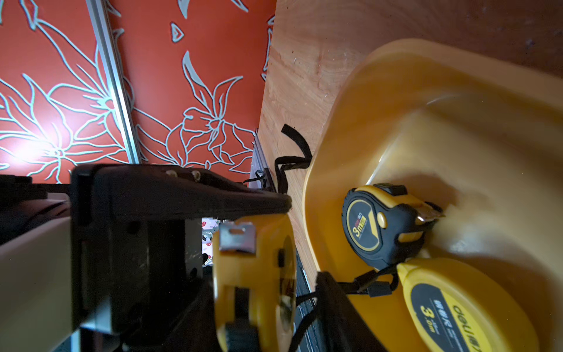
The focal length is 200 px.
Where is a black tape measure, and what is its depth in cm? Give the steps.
Location: (388, 219)
Endpoints: (361, 258), (404, 186)
Size in pixels = √((404 - 361)² + (258 - 186)²) = 84 px
Physical size ≈ 6.3 cm
Distance from the camera = focal length × physical size / size in pixels = 200 × 6.3 / 84 = 15.0 cm
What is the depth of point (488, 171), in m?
0.116
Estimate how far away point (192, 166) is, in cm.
77.4
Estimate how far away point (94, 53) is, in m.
0.513
